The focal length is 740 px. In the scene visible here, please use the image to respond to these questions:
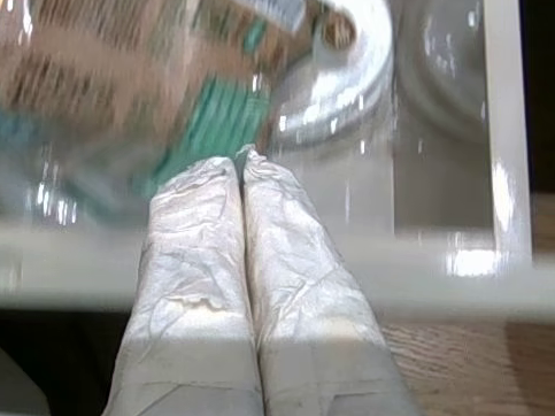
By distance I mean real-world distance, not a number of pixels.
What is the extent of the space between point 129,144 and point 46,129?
0.032 m

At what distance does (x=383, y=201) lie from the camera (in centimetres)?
35.1

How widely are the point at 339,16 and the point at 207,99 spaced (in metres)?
0.072

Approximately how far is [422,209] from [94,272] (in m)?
0.176

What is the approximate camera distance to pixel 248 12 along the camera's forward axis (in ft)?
0.899

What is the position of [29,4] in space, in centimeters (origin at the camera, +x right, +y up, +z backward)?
(-9.2, 7.5, -26.7)

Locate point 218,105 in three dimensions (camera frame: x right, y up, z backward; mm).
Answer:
(-22, 36, -267)

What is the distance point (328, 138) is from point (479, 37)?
72 mm

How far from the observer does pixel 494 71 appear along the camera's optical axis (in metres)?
0.283

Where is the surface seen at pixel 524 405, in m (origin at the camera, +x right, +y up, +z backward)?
(0.254, -0.208, -0.822)

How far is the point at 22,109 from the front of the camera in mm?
264

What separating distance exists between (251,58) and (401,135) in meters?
0.098

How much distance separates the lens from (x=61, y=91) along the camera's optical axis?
10.46 inches

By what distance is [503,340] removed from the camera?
842mm

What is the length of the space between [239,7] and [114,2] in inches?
1.80

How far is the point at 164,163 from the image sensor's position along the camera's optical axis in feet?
0.837

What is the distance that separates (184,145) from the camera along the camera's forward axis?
0.263 meters

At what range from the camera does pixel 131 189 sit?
0.786ft
